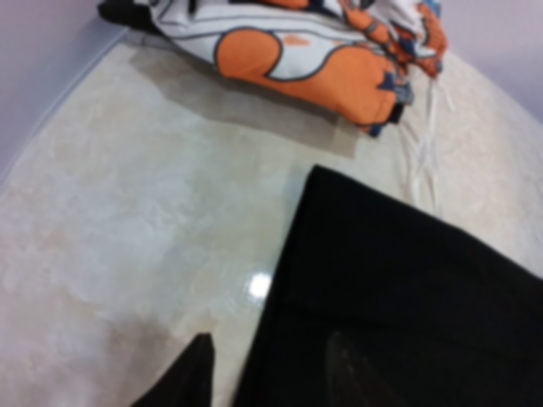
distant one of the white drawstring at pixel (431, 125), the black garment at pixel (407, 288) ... the white drawstring
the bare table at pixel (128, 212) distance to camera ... 171 millimetres
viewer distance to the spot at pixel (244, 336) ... 156 millimetres
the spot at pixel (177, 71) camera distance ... 226 millimetres
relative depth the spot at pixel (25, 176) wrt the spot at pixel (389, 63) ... -37 millimetres
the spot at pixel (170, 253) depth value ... 167 millimetres
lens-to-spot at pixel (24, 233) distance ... 147 millimetres
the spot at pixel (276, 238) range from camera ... 185 millimetres
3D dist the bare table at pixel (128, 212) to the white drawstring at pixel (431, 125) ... 242 millimetres
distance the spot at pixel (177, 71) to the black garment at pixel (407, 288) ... 253 millimetres
